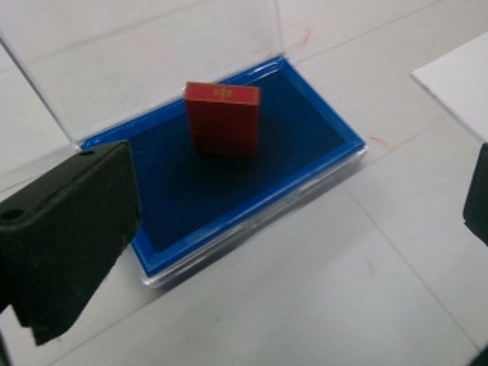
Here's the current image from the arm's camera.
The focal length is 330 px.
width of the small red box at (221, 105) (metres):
0.032
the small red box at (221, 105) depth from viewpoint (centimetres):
14.9
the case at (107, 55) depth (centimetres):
22.4
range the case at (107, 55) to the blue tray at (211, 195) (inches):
5.4
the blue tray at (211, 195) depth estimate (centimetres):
16.8
